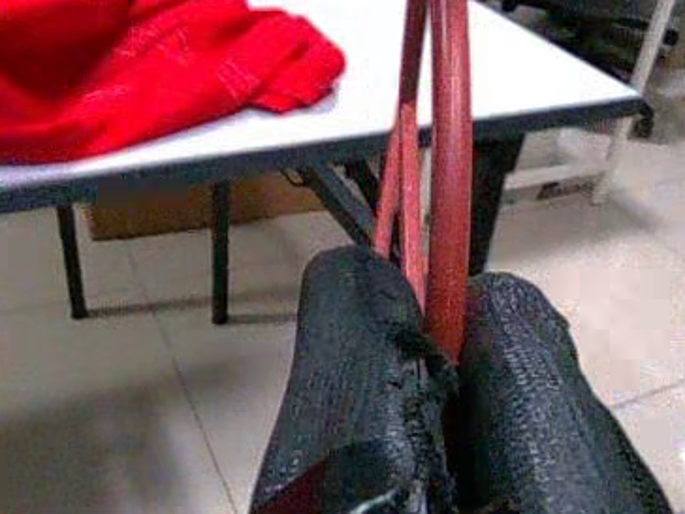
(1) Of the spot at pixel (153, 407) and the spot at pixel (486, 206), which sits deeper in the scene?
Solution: The spot at pixel (153, 407).
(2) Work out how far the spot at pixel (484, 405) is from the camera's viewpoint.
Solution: Approximately 70 millimeters.
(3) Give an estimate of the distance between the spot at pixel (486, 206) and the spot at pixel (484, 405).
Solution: Approximately 472 millimeters.
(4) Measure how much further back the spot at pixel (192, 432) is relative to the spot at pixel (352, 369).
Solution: Approximately 1005 millimeters.
